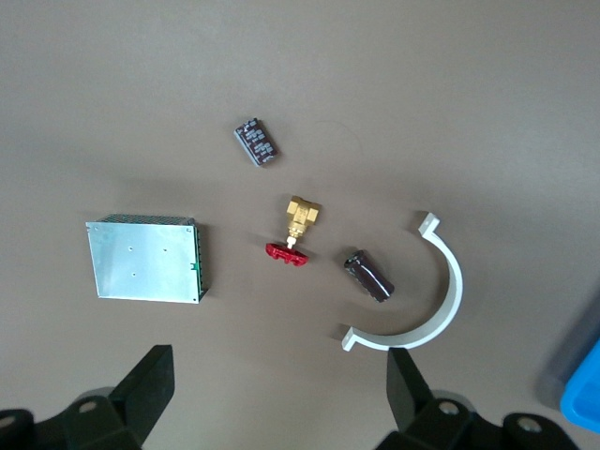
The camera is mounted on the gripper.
The real-world width of the glossy brown cylinder near column 367, row 275 is close to twenty-eight millimetres.
The breadth of the printed dark cylinder near column 255, row 142 is about twenty-nine millimetres.
The physical length of the glossy brown cylinder near column 367, row 275 comes to roughly sixty-six millimetres.
Between the grey metal box near column 145, row 258 and the printed dark cylinder near column 255, row 142, the distance is one hundred eighty-eight millimetres.
The estimated depth of the brass valve near column 297, row 225 from the camera is four hundred fourteen millimetres.
